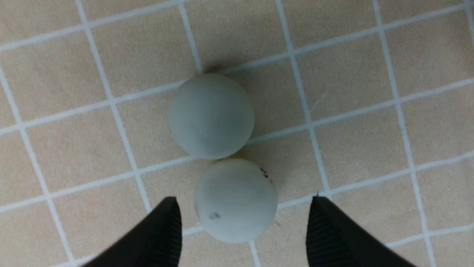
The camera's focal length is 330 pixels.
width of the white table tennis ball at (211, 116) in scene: 4 cm
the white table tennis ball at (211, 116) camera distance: 14 cm
